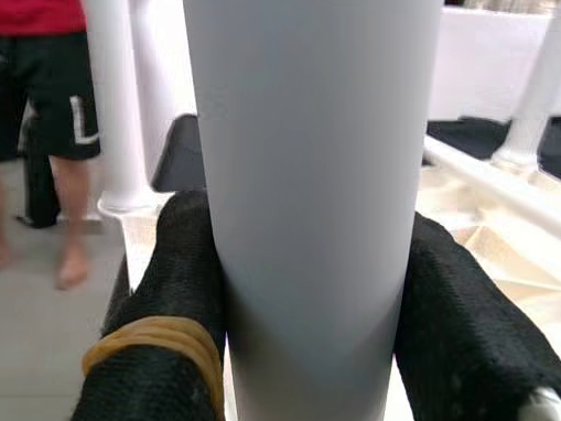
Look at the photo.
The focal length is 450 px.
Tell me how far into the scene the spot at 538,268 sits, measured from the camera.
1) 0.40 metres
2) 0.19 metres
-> 1
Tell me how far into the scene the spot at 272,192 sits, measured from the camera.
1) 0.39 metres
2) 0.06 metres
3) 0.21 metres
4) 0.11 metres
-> 2
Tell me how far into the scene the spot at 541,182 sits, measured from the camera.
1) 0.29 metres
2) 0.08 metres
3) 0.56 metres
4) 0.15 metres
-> 3
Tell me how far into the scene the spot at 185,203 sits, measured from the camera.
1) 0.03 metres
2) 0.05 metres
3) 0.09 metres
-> 3
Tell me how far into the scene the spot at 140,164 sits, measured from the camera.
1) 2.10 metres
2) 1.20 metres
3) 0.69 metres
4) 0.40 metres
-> 4
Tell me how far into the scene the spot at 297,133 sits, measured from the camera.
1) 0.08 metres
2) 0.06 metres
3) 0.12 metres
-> 2
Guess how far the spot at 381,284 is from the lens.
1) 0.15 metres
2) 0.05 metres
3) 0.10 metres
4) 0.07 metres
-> 4
